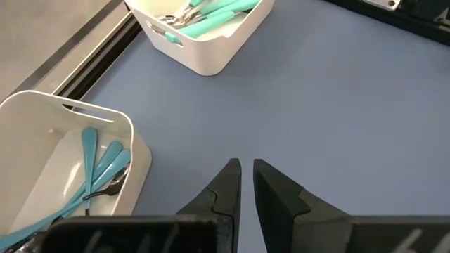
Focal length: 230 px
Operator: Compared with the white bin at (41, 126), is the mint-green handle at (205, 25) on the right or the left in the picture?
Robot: right
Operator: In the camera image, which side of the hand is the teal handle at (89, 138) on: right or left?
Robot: left
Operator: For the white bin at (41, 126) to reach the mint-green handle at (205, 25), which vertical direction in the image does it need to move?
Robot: up
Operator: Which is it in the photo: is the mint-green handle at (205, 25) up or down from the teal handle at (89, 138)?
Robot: up
